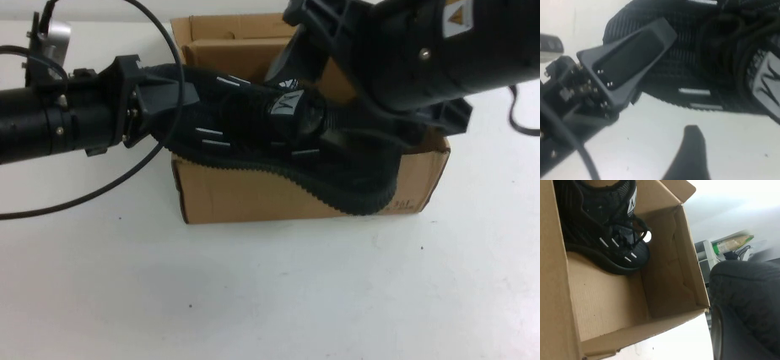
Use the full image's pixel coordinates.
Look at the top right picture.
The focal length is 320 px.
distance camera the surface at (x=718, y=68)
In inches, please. approx. 8.7 in
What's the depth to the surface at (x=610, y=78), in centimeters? approx. 24.9 cm
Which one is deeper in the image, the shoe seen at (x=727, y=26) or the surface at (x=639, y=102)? the surface at (x=639, y=102)
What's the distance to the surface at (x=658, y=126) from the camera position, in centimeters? approx. 53.1 cm
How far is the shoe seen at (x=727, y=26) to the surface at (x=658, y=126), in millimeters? approx. 335 mm
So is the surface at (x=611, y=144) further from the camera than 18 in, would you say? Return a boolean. true
